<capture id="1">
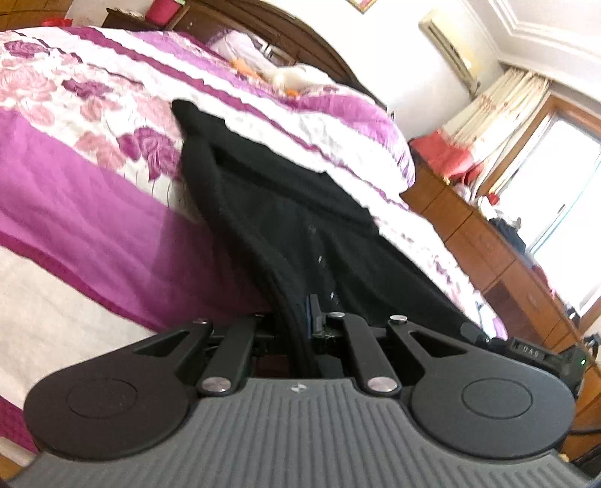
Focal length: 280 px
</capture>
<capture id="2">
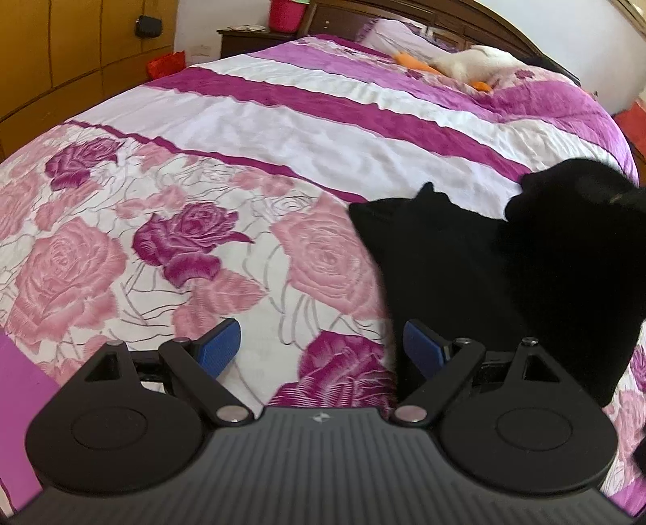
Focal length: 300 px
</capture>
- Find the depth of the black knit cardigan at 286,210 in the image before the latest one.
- ~0.34 m
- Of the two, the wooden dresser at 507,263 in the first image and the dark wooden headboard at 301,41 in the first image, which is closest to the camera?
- the wooden dresser
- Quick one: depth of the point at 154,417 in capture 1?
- ~0.04 m
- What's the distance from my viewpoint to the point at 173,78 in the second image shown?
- ~0.55 m
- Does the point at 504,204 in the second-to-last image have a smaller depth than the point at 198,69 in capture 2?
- no
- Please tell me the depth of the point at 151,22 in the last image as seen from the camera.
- ~1.35 m
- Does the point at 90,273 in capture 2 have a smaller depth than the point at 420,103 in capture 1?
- yes
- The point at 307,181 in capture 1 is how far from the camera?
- ~0.43 m
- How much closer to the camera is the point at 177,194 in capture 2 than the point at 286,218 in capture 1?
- 0.07 m
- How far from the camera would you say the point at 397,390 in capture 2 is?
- ~0.17 m
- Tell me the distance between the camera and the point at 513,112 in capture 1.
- ~1.89 m
